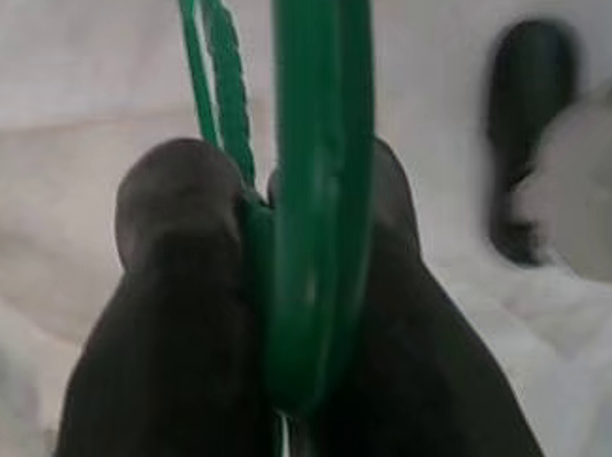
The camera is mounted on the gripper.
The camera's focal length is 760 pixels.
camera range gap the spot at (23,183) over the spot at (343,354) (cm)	56
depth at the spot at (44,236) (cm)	63
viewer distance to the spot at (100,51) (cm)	58
